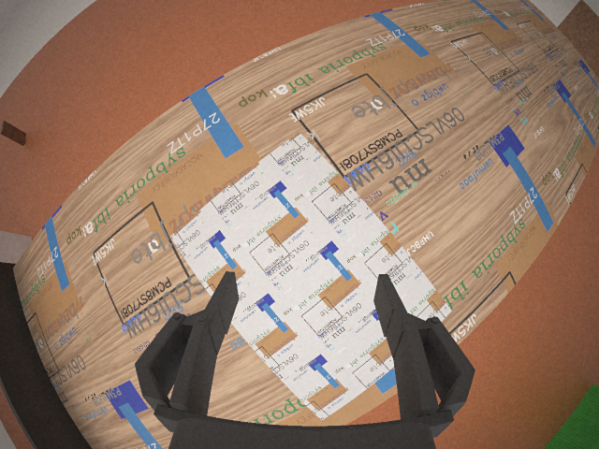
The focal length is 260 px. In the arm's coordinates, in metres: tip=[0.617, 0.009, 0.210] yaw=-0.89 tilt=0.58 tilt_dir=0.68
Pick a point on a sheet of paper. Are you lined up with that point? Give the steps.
Sheet of paper: pixel (306, 273)
Spot straight below the gripper: (307, 280)
Gap right in the picture ≈ -0.002 m
Gap up in the picture ≈ 0.008 m
Picture right, in the arm's axes = (cos(yaw), sin(yaw)) = (cos(-0.89), sin(-0.89)) = (0.629, -0.777)
Picture up, in the arm's axes = (-sin(yaw), cos(yaw)) = (0.777, 0.629)
Move = gap right * picture right + gap up * picture up = -0.002 * (0.629, -0.777) + 0.008 * (0.777, 0.629) = (0.005, 0.007) m
Target = tip + move = (0.617, 0.009) + (0.005, 0.007) = (0.622, 0.016) m
Length of the move = sqrt(0.005^2 + 0.007^2) = 0.009 m
Lined up (within 0.02 m)? 0.009 < 0.02, so yes
